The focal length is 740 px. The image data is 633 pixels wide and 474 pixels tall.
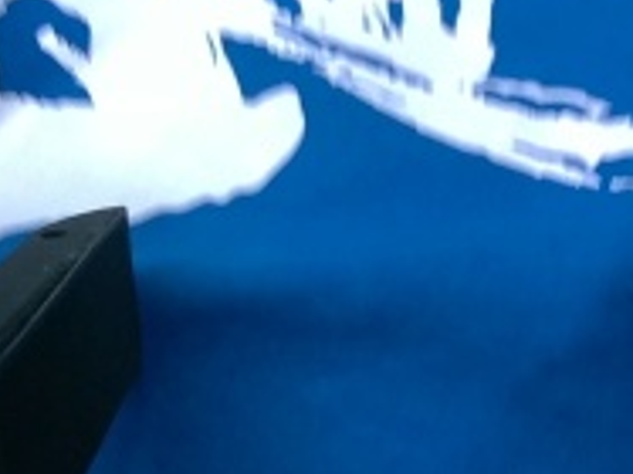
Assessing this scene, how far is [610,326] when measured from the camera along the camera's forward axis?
93 millimetres

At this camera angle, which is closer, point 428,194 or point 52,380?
point 52,380

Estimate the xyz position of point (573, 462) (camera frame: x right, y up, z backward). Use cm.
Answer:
(3.2, -2.7, -9.0)

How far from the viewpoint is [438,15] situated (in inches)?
5.23

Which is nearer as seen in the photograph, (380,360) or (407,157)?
(380,360)

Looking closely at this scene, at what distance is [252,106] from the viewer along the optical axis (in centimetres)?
12.5

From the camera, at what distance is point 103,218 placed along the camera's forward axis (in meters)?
0.09

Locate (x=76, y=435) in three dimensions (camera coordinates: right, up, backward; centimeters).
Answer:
(-2.4, -2.0, -7.7)

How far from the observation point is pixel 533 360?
8.8cm

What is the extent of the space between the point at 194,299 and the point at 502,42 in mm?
75

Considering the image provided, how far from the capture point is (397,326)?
8.9 centimetres

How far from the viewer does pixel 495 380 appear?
0.285ft

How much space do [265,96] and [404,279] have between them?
50mm

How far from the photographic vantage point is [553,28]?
0.13 m

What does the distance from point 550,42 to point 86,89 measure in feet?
0.27

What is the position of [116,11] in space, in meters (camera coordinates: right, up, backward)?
(-0.037, 0.043, -0.138)

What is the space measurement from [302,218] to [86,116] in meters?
0.04

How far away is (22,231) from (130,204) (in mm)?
14

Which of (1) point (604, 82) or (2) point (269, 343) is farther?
(1) point (604, 82)

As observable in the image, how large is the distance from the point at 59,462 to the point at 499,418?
0.05 metres

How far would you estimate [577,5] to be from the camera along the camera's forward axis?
133 millimetres
